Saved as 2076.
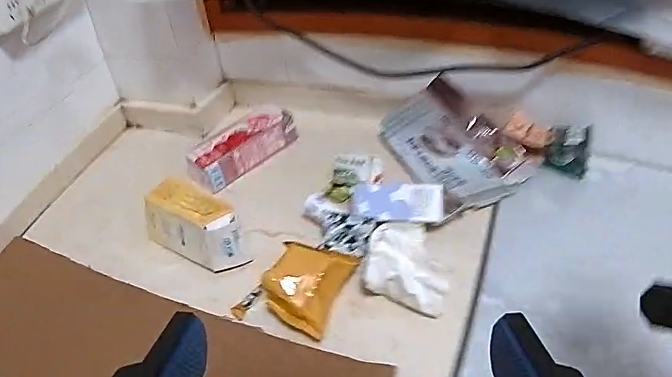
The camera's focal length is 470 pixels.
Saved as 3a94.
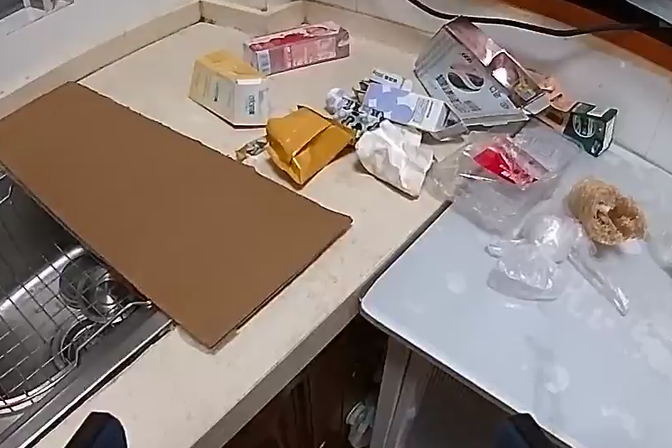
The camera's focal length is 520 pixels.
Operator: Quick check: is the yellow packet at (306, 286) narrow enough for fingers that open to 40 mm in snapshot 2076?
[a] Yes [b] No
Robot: [b] No
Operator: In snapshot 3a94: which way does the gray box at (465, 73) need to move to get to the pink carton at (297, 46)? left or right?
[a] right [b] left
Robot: [b] left
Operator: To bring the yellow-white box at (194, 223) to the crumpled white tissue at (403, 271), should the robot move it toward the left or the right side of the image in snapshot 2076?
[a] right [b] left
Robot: [a] right
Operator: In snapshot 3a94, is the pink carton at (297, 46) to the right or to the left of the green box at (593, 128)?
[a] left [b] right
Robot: [a] left
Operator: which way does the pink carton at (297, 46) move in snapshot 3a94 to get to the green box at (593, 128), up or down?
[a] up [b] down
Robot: [b] down
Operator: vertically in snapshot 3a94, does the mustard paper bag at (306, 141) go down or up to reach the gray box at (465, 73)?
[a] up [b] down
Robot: [a] up
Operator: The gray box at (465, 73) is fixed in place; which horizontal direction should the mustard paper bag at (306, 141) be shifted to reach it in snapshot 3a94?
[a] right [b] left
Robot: [a] right
